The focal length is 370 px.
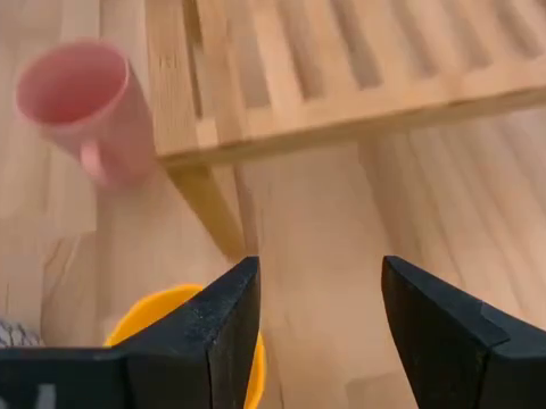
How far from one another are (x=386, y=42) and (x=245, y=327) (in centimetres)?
17.4

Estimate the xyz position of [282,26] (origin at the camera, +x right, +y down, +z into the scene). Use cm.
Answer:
(0.6, -9.7, 20.2)

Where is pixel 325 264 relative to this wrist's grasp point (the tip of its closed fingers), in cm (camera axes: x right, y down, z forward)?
(2.9, 3.1, 20.5)

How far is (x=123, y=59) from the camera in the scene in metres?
0.29

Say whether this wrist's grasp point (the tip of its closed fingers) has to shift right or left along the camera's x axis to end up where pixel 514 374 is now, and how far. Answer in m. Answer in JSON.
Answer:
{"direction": "right", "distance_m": 0.018}

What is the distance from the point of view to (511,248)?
305 mm

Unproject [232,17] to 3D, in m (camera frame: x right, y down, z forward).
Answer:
(-0.022, -0.104, 0.206)

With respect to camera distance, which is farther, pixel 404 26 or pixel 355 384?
pixel 355 384

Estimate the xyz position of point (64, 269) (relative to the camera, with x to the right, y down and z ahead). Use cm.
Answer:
(-18.2, 5.7, 33.0)

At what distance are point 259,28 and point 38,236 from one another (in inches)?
10.97

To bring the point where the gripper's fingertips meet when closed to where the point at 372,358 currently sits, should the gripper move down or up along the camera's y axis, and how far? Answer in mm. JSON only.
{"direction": "down", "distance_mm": 100}

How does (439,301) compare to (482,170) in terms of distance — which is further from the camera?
(482,170)

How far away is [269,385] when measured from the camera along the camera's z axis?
0.913ft

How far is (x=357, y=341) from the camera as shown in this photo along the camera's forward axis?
286mm

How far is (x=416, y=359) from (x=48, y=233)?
1.160ft

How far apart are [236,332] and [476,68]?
0.18 meters

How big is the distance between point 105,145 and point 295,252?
0.17m

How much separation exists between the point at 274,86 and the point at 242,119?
1.05 inches

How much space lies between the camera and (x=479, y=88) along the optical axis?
17.6 centimetres

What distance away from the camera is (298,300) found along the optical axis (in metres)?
0.30

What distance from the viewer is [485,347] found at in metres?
0.06

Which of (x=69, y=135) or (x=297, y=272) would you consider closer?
(x=69, y=135)

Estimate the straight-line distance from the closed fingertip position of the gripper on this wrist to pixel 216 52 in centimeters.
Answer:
14.0

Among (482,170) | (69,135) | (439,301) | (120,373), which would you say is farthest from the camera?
(482,170)

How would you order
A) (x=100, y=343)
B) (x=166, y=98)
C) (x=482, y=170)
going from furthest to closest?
(x=482, y=170) > (x=100, y=343) > (x=166, y=98)

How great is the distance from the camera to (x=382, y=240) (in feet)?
1.04

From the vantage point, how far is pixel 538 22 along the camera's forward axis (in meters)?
0.19
